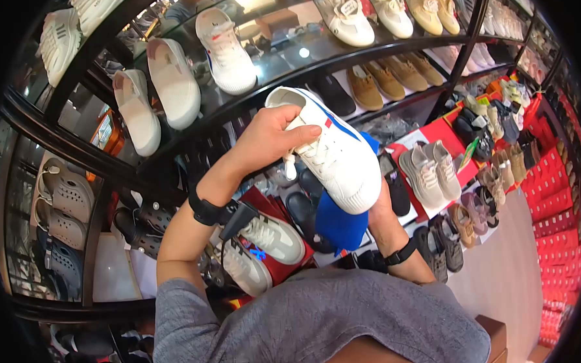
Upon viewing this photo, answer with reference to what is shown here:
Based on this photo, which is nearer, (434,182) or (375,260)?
(375,260)

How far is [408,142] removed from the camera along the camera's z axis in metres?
0.67

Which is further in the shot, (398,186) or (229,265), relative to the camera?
(398,186)

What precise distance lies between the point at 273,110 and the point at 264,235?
0.36 m

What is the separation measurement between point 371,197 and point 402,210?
450 mm

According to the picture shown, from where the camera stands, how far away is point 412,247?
0.30 metres

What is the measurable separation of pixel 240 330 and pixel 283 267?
0.39 metres

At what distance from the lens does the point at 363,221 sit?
11.86 inches

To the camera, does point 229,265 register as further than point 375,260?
Yes

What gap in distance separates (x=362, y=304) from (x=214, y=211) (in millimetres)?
237

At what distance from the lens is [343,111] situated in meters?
0.62

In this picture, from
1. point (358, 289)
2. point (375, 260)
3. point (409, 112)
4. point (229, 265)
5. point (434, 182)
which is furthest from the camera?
point (409, 112)

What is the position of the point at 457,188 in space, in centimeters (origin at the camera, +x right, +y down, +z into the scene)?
(60.0, 1.7, 52.8)

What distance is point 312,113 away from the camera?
0.26m

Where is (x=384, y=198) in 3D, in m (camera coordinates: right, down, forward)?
(0.152, 0.027, 0.297)

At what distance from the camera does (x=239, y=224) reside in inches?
11.43

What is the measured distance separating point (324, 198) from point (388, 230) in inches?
4.86

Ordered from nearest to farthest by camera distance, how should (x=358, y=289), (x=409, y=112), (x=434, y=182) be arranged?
(x=358, y=289)
(x=434, y=182)
(x=409, y=112)

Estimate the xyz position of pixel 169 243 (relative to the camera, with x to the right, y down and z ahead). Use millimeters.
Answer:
(-184, 91, 252)

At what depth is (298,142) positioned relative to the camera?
0.799ft

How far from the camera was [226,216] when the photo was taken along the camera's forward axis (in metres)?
0.28

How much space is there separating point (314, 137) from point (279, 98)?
14.3 centimetres

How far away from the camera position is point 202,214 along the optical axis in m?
0.26
